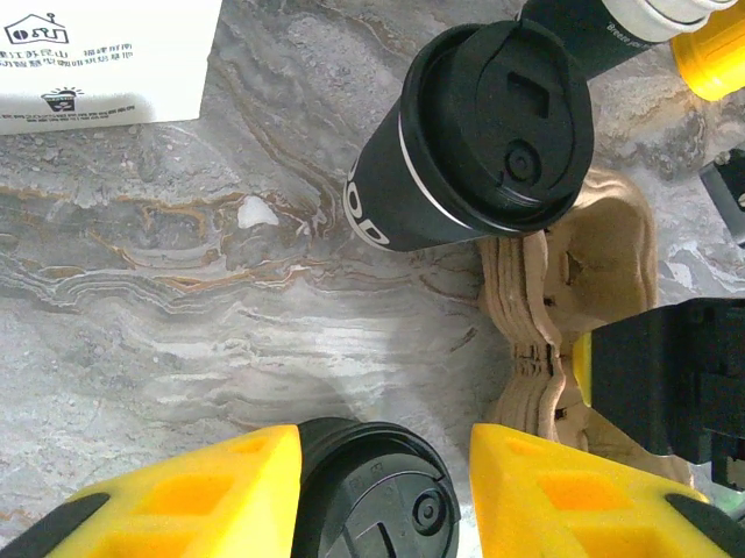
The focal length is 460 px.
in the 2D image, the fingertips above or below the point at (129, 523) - Above
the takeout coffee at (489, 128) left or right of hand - Right
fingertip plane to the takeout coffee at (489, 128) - 0.103 meters
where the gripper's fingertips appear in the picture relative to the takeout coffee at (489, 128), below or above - Below
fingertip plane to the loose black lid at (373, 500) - 0.056 meters
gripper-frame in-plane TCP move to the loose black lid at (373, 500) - 0.004 meters left / 0.085 meters down
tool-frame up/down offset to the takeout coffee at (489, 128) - 0.050 meters up
